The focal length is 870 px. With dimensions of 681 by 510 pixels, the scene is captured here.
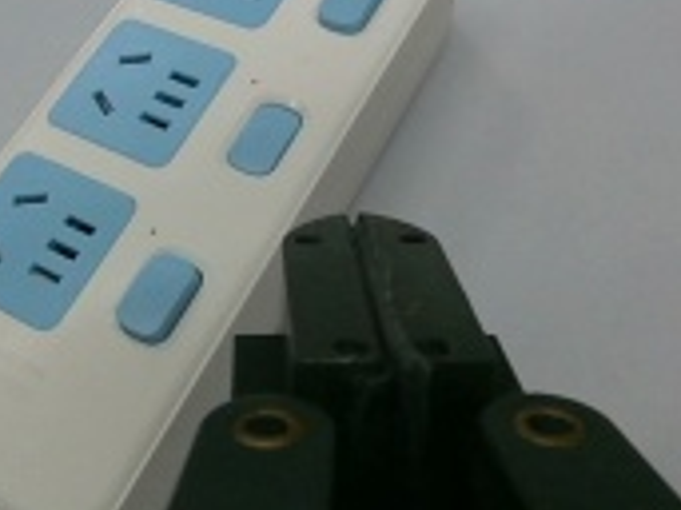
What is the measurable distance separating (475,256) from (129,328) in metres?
0.08

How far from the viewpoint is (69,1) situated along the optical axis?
0.833 ft

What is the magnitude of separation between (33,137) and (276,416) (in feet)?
0.47

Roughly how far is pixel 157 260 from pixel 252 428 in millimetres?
106

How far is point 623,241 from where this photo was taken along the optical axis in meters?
0.20

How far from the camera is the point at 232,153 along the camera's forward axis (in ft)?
0.61

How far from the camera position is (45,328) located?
0.17m

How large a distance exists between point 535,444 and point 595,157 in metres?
0.15

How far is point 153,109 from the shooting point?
0.19 meters

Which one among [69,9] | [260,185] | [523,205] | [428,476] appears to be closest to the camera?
[428,476]

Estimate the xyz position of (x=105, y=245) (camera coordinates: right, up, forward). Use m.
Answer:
(-0.049, 0.002, 0.178)

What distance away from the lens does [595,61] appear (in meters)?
0.23

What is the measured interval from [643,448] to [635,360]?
0.02 m

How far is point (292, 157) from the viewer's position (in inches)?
7.28

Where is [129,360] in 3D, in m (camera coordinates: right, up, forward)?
(-0.041, -0.020, 0.166)

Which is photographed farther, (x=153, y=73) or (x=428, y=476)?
(x=153, y=73)

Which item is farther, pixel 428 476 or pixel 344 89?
pixel 344 89

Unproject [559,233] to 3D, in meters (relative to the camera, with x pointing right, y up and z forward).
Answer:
(0.051, 0.005, 0.205)

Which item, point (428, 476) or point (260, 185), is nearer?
point (428, 476)

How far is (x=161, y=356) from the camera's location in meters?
0.17

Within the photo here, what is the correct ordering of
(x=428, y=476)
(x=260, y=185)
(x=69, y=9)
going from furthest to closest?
(x=69, y=9) > (x=260, y=185) > (x=428, y=476)

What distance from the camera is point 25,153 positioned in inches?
7.51

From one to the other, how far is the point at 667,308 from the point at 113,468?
0.12 metres
